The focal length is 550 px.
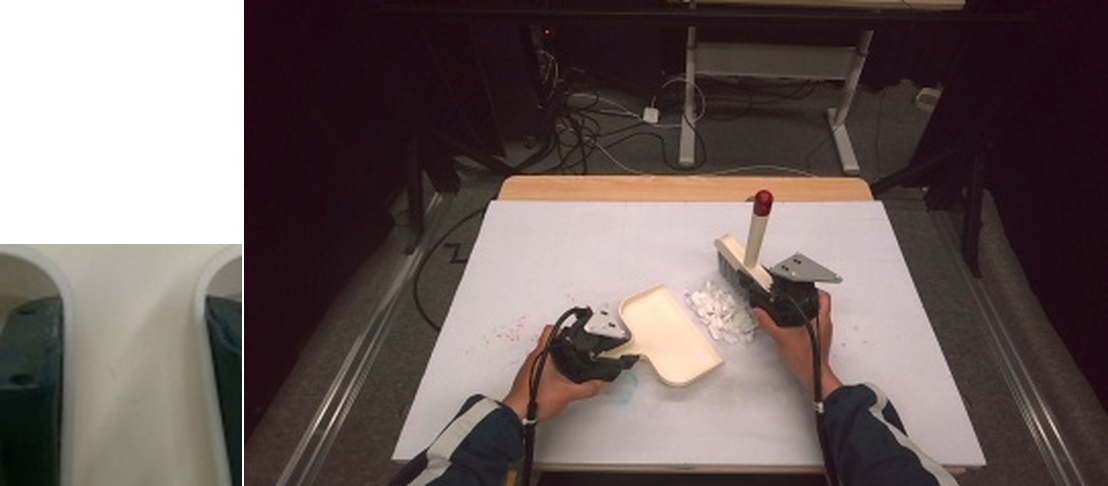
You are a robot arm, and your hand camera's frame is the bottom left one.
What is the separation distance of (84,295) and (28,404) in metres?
0.047

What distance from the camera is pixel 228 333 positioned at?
92 mm

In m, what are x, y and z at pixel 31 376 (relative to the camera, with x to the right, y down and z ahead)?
(-0.013, 0.002, 0.077)

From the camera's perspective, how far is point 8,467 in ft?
0.250

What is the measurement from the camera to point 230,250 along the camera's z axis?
0.327 feet

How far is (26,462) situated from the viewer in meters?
0.076

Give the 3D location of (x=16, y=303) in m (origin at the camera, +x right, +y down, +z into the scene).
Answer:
(-0.025, -0.014, 0.128)

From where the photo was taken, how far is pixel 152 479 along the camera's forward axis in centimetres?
10.5

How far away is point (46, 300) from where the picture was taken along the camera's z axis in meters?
0.101

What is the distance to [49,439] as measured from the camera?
0.076 metres

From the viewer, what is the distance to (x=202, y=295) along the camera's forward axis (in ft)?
0.333

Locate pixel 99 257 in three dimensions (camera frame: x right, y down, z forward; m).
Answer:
(-0.005, -0.023, 0.121)

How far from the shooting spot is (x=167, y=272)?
0.393 feet
